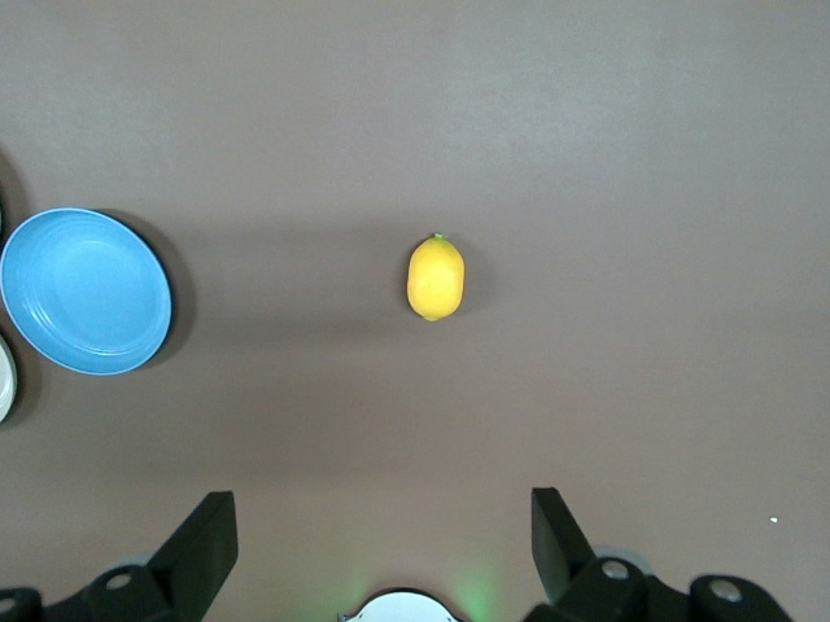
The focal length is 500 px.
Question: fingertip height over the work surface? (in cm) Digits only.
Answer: 42.3

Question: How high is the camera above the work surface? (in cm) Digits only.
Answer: 56.2

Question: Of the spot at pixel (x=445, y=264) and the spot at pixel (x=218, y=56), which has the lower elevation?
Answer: spot at pixel (x=218, y=56)

